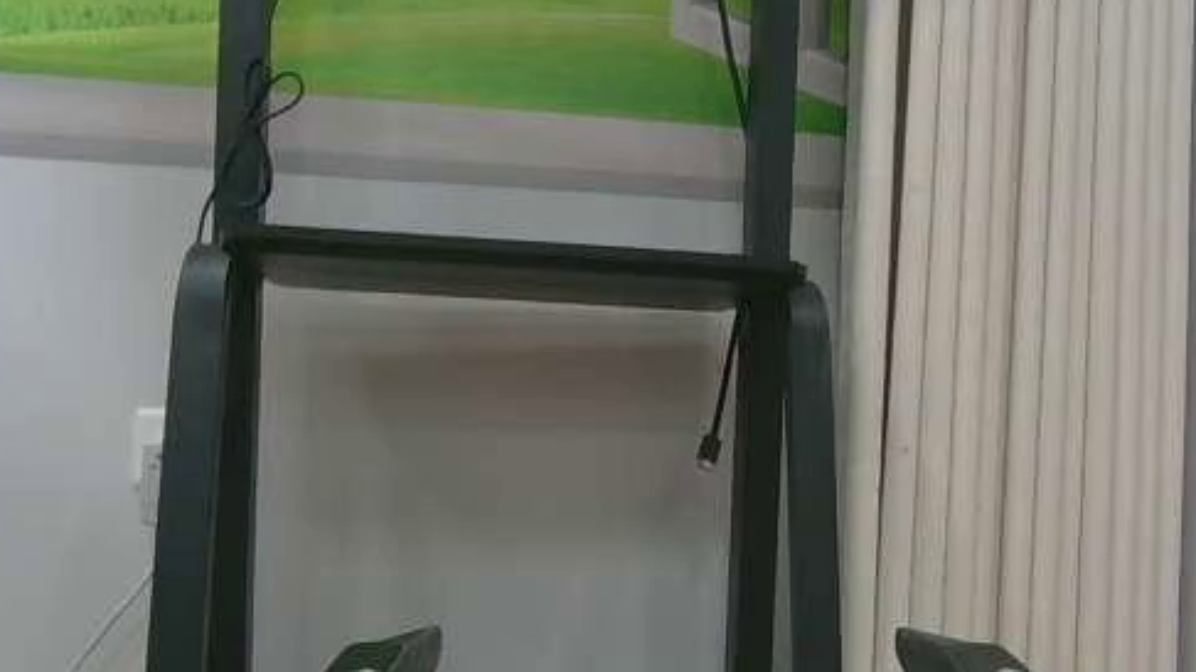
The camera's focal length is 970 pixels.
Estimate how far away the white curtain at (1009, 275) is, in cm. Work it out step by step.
Actual size ≈ 37.2 cm
Opposite edges: (845, 272), (1185, 280)
Apparent size = √((1185 − 845)² + (280 − 272)²) = 340 px
Depth = focal length × actual size / apparent size = 970 × 37.2 / 340 = 106.1 cm
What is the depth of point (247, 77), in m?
0.89
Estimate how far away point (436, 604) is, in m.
1.08
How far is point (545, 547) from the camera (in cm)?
110.1
